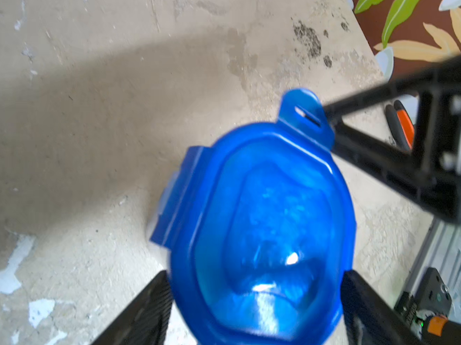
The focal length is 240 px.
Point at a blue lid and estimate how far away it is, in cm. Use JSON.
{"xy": [250, 311], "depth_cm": 8.5}
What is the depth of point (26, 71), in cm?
17.7
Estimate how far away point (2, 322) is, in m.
0.146
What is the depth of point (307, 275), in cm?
9.6
